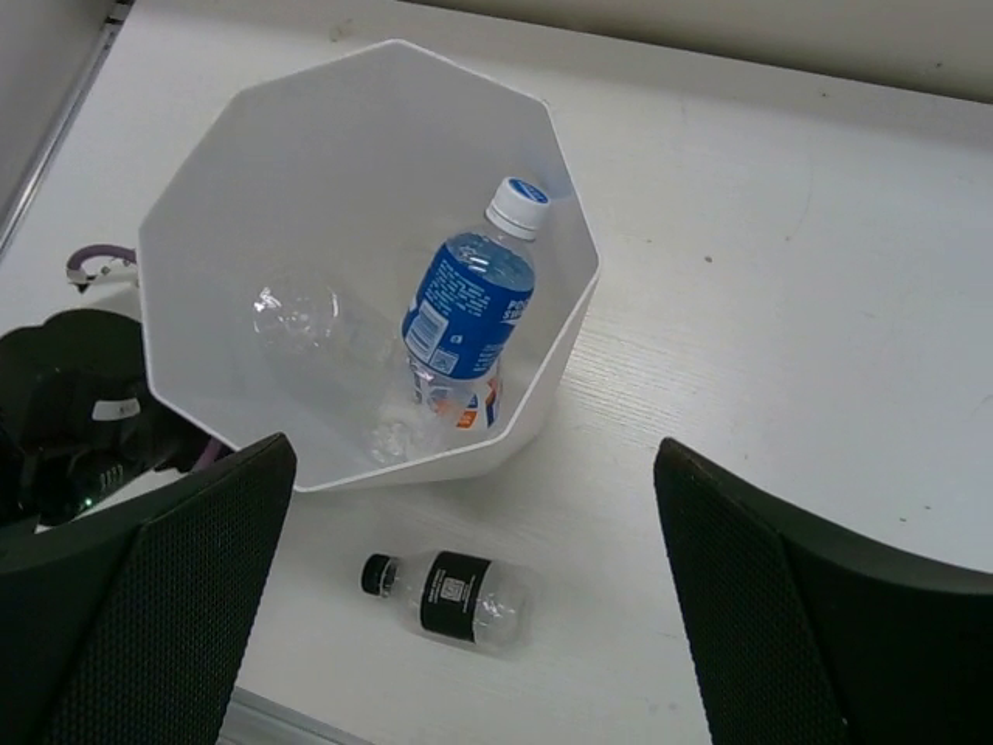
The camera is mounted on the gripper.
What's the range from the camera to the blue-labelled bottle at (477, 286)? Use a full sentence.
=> Along the camera's viewing axis, the blue-labelled bottle at (477, 286) is 33.2 cm out.
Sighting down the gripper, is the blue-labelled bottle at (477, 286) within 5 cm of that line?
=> no
